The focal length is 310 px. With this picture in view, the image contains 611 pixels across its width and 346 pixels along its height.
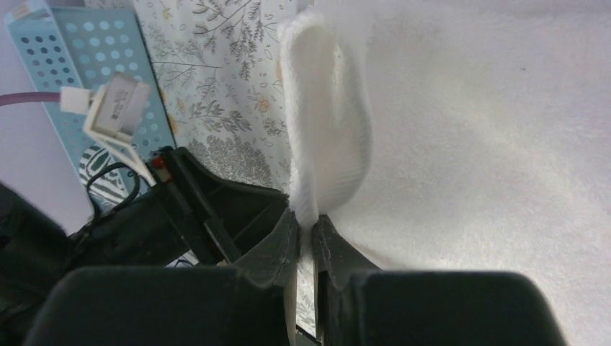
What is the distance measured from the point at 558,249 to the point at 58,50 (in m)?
0.617

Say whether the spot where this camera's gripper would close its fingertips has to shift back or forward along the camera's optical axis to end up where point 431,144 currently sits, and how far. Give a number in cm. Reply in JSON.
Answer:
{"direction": "forward", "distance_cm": 4.3}

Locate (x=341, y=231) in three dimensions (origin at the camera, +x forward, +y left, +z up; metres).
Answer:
(0.270, -0.028, -0.047)

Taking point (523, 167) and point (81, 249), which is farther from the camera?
point (81, 249)

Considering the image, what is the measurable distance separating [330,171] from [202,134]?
0.272m

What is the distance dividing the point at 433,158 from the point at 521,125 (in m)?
0.050

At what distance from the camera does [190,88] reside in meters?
0.352

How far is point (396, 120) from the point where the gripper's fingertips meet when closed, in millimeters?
94

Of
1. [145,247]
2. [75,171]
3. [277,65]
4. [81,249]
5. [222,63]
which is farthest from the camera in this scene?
[75,171]

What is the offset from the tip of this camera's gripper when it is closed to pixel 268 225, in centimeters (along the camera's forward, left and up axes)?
(11.4, 3.3, -2.3)

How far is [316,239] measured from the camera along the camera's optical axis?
10.6 cm

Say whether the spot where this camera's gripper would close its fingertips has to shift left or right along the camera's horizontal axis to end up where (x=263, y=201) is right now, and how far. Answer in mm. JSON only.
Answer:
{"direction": "left", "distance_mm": 37}

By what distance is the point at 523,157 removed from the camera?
167 mm

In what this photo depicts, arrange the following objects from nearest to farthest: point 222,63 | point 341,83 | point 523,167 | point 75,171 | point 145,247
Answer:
point 341,83, point 523,167, point 145,247, point 222,63, point 75,171

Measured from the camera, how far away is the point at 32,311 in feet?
0.588

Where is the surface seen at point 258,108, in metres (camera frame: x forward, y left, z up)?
(0.298, 0.048, 0.065)

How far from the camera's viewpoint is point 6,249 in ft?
0.472

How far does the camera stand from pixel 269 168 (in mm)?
323

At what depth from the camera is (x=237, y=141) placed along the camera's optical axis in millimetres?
339

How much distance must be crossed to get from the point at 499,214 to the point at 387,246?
8.6 centimetres

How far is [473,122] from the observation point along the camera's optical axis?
0.572 feet

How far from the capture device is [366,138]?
0.153 meters

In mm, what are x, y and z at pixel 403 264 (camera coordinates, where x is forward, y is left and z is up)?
(241, -74, -67)

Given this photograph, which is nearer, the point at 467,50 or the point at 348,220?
the point at 467,50

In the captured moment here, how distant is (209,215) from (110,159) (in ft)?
1.033

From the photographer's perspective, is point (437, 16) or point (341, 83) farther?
point (437, 16)

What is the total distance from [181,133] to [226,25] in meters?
0.177
